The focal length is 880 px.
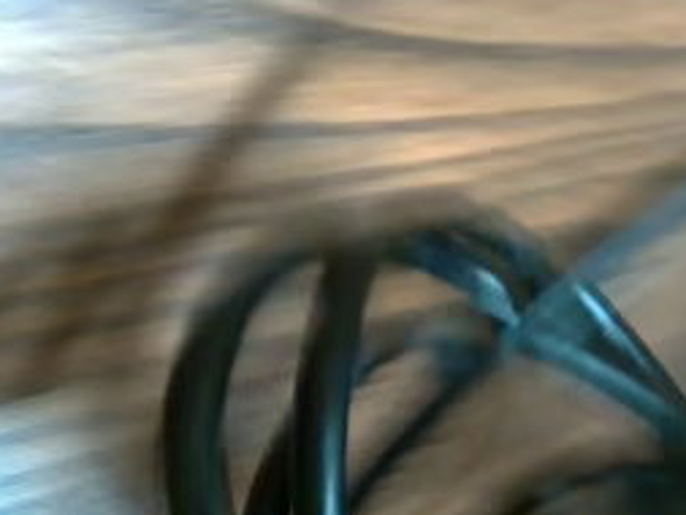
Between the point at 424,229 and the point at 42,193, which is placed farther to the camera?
the point at 424,229

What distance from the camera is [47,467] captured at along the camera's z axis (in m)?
0.110

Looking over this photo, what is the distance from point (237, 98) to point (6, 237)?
0.102ft

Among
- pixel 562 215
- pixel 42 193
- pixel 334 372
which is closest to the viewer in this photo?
pixel 42 193

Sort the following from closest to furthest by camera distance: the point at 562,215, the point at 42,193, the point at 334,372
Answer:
the point at 42,193
the point at 334,372
the point at 562,215

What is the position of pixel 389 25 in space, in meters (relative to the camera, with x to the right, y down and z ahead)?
(0.006, -0.030, 0.118)

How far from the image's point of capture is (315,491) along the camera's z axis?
118 mm

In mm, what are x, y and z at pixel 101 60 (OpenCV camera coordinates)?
(-26, -21, 99)

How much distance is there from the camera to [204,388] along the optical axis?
115mm

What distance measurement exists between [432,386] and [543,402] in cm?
2.9

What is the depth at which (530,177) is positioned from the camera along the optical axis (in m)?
0.142

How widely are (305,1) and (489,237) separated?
50mm

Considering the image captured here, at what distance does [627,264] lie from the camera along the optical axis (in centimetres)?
16.5

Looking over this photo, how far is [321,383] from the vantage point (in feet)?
0.393

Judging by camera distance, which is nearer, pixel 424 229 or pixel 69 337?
pixel 69 337

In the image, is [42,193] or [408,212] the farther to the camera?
[408,212]

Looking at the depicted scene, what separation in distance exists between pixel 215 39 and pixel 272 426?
2.14 inches

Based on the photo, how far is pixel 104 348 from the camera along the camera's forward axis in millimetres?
109

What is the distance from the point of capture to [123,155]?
0.103m

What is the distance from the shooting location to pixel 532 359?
0.158 metres

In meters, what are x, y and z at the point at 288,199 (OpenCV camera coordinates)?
(-0.007, -0.007, 0.118)

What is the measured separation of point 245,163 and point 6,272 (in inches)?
1.22

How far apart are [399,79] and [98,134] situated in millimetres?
42
